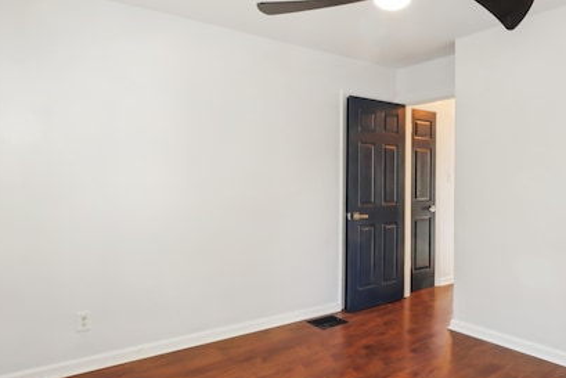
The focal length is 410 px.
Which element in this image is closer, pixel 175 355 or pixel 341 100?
pixel 175 355

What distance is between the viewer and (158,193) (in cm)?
328

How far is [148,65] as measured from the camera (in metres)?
3.22

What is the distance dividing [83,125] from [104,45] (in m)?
0.59

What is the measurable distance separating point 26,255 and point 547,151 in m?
3.71

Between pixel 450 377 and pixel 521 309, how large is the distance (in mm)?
897

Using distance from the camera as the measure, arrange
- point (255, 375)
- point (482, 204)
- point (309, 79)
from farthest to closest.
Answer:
point (309, 79), point (482, 204), point (255, 375)

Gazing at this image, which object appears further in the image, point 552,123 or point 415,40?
point 415,40

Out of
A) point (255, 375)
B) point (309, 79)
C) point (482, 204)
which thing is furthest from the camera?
point (309, 79)

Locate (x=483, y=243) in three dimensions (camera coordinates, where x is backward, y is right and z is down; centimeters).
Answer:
(-338, 172, 46)

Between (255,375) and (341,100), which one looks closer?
(255,375)

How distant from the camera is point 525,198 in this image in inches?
122

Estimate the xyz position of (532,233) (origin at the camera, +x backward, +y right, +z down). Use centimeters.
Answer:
(-305, 195, 35)

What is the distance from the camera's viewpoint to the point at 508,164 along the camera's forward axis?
3.20m

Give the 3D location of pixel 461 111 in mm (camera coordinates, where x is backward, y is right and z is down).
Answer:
(-3535, 1599, -690)

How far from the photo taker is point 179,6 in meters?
3.13

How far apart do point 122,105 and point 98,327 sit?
1586mm

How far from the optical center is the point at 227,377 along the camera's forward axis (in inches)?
114

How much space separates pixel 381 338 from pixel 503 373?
0.98 metres

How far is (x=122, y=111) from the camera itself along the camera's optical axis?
123 inches

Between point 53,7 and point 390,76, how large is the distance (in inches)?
127

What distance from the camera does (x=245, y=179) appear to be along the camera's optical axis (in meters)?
3.69

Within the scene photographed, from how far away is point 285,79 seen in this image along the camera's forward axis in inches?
153
